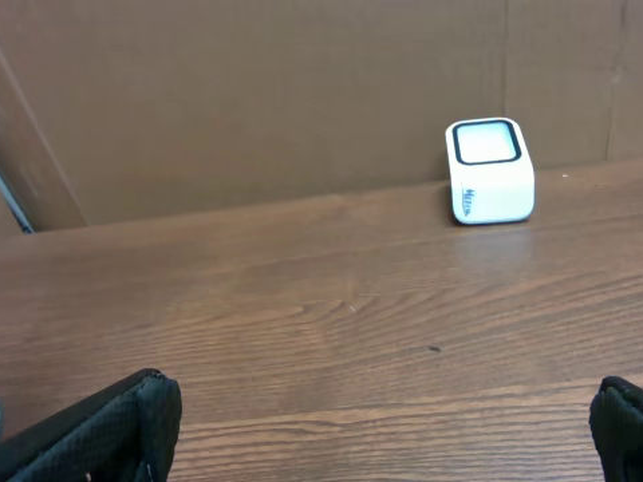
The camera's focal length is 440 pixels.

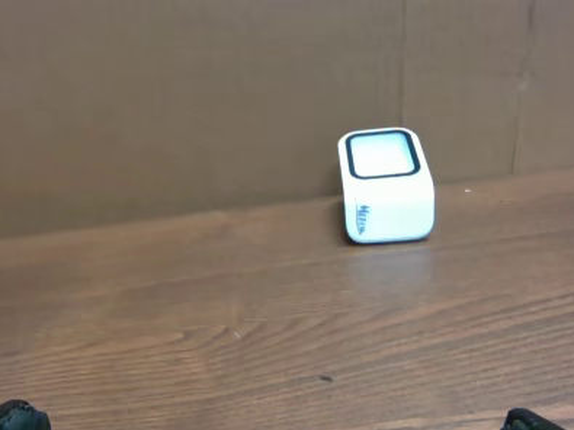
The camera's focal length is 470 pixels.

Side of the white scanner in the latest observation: right.
